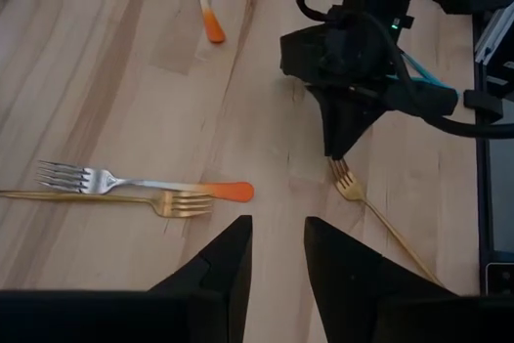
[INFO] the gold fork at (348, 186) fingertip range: 269 millimeters
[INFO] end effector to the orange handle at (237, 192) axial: 212 millimeters
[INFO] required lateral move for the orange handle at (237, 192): left
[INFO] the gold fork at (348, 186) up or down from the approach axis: down
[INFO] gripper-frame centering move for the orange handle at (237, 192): 28 millimeters to the left / 71 millimeters down
